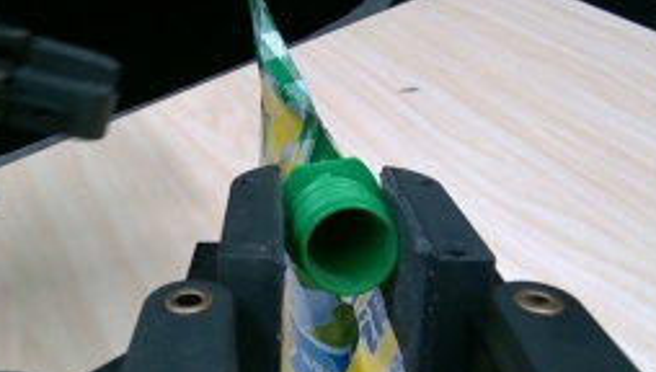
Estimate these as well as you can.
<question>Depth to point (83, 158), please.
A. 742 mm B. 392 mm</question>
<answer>B.</answer>
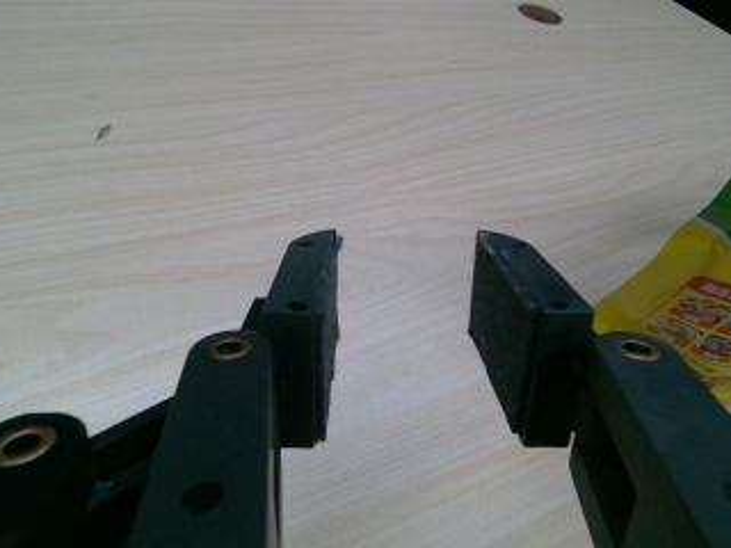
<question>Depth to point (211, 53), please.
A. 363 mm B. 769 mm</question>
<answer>A.</answer>
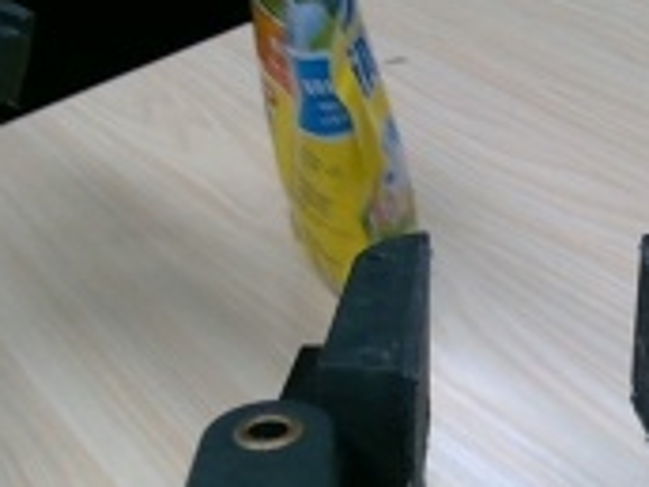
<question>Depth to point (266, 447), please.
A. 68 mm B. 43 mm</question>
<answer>A.</answer>
